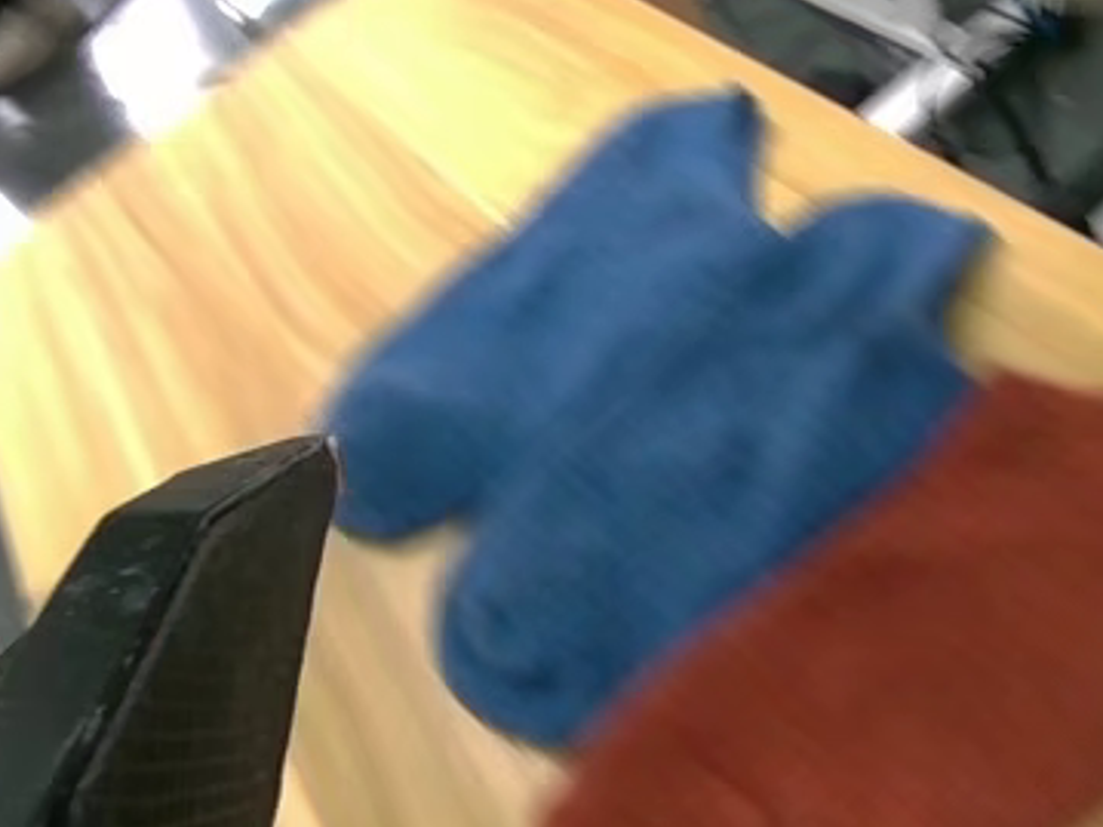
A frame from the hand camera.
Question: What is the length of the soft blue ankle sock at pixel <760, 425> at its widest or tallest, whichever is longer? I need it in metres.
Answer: 0.176 metres

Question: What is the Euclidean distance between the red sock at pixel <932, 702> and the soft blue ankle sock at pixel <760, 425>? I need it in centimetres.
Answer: 8.1 centimetres

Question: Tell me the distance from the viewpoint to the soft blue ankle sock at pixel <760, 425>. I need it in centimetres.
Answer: 29.6 centimetres

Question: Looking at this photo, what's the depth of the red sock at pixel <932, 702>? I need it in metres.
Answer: 0.242 metres

